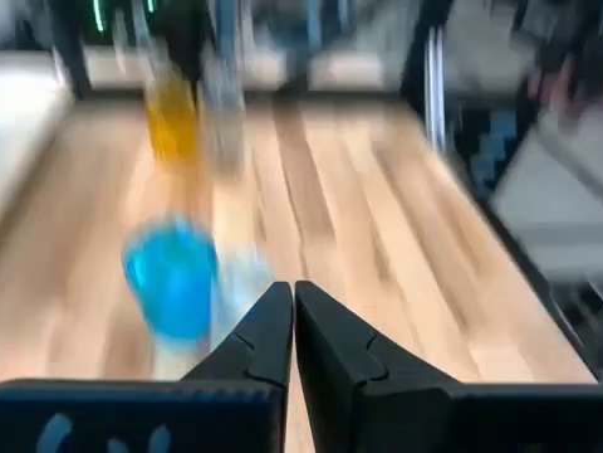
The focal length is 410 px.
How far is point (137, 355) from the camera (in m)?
0.335
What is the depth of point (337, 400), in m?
0.068
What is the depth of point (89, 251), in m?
0.419
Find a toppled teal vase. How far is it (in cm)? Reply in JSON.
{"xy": [171, 257], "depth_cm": 29.7}
